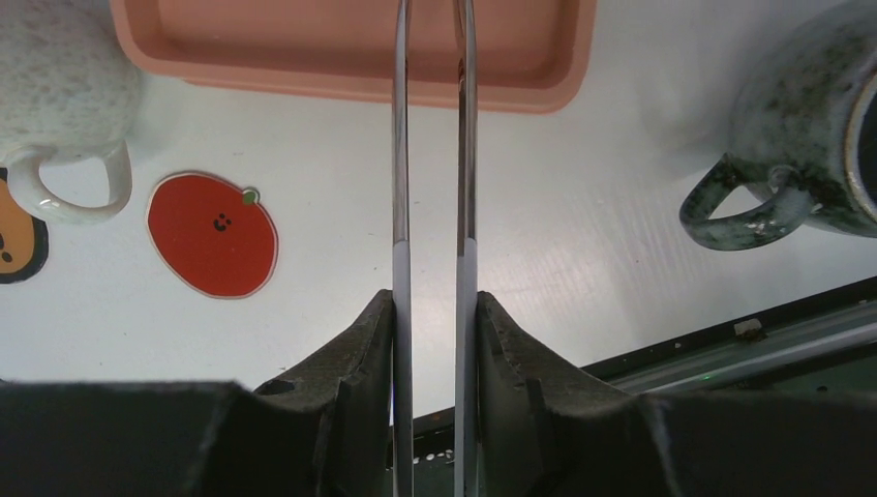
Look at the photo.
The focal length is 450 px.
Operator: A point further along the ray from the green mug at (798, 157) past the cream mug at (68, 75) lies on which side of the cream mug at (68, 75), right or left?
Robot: Left
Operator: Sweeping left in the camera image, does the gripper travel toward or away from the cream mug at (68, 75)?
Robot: Toward
